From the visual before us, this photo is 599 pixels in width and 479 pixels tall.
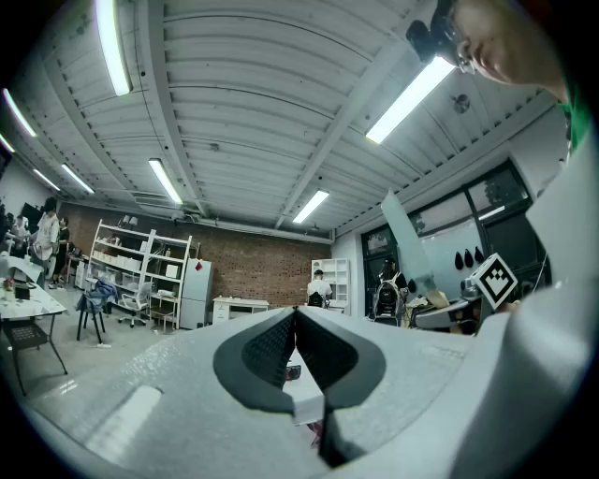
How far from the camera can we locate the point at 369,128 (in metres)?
1.110

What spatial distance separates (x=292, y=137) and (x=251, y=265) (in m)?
3.194

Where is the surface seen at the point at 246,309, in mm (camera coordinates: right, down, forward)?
(-1279, 1819, 3256)

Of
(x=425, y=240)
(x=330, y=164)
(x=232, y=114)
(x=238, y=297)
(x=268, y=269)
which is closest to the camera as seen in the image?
(x=232, y=114)

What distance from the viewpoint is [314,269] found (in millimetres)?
4027

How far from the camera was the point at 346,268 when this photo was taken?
11.646 ft

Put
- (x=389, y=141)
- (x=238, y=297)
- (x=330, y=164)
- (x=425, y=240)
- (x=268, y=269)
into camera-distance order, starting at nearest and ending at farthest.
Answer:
1. (x=389, y=141)
2. (x=330, y=164)
3. (x=425, y=240)
4. (x=238, y=297)
5. (x=268, y=269)

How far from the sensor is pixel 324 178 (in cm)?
231.9

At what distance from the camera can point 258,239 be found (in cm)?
401.1

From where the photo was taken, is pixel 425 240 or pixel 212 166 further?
pixel 425 240

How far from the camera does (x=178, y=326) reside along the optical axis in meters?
2.166

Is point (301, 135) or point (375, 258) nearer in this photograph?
point (301, 135)

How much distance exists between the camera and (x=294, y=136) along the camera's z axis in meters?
1.597

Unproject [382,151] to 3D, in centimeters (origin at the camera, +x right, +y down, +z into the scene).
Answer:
(121.3, -123.6, 165.8)

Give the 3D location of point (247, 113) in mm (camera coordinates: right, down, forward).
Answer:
(-574, -1440, 1281)

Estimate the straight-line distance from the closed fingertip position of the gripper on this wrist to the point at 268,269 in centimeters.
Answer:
393.4

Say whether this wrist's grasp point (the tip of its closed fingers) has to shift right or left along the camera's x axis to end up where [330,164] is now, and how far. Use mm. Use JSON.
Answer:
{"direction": "right", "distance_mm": 512}

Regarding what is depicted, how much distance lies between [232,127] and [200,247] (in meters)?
3.096

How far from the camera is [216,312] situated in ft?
8.659

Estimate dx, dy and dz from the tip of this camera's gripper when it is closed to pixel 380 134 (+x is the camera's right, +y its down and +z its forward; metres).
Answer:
(0.826, -1.091, 1.002)

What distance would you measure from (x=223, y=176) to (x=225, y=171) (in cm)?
14.1

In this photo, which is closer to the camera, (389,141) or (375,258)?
(389,141)

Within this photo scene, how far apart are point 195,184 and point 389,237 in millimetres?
4435

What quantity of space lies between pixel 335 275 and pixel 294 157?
2.960m

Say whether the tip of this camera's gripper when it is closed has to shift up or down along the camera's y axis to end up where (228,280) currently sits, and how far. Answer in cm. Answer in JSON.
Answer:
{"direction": "down", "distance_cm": 106.3}

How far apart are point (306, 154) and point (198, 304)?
3500 mm

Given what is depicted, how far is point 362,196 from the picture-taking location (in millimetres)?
2752
